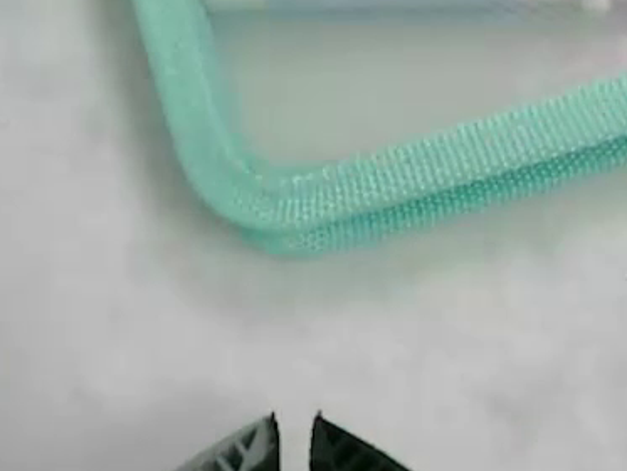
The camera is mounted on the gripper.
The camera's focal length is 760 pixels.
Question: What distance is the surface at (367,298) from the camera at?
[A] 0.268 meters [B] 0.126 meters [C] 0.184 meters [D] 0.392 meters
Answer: C

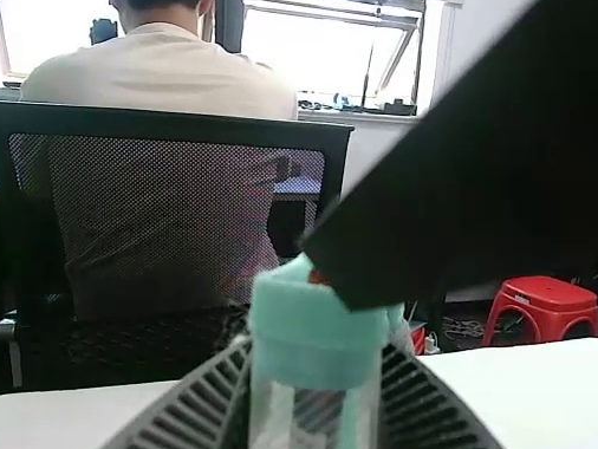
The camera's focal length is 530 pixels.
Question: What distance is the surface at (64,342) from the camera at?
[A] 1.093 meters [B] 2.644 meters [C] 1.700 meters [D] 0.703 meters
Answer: D

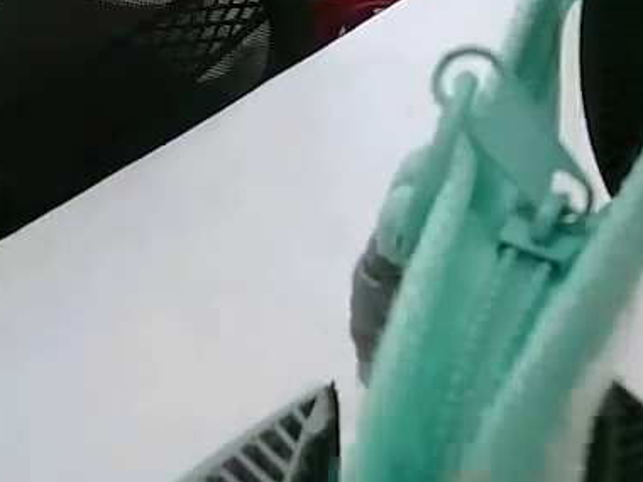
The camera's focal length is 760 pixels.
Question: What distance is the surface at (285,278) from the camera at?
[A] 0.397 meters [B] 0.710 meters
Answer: A

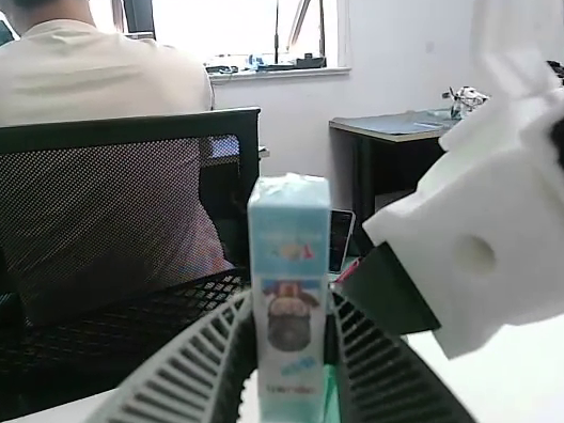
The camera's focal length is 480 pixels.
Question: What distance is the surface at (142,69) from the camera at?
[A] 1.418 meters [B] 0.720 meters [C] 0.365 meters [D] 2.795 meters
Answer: B

